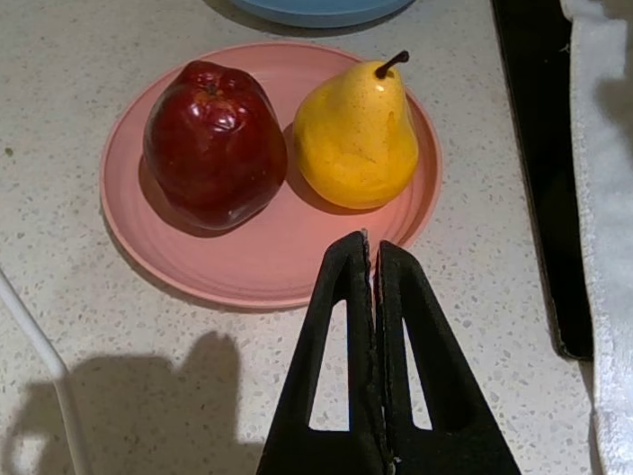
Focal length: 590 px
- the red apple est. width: 2.6 inches
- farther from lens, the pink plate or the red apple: The pink plate
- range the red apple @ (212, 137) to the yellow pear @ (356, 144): 2.8 inches
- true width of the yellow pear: 2.4 inches
